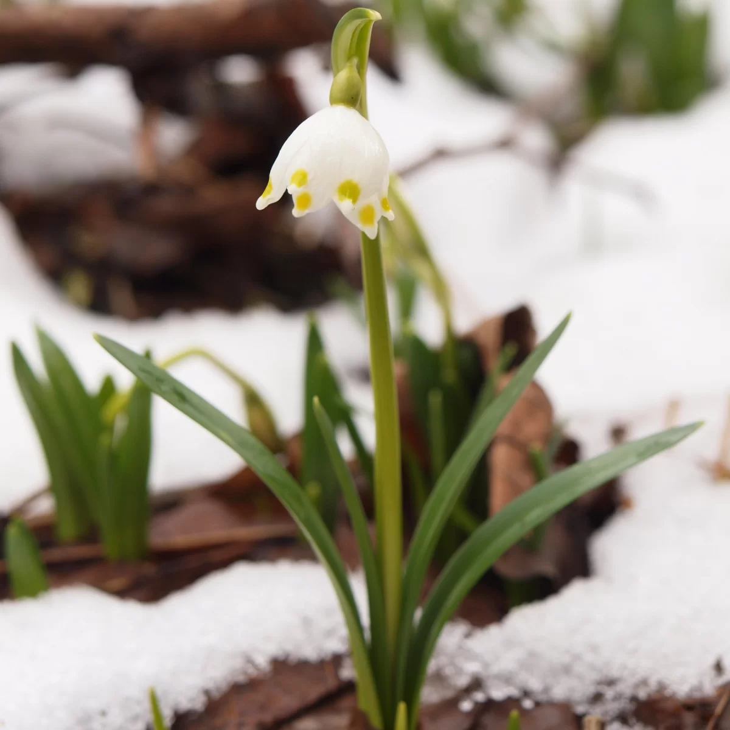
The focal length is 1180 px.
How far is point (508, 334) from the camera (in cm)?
36.7
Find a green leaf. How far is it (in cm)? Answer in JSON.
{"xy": [454, 490], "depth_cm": 27.7}
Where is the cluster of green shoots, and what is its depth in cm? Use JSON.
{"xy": [91, 452], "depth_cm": 35.5}
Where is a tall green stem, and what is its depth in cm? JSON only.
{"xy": [384, 435], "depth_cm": 27.2}
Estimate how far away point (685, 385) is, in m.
0.434
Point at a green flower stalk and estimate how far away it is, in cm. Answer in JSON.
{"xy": [361, 201], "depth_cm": 23.7}
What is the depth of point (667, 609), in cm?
31.0
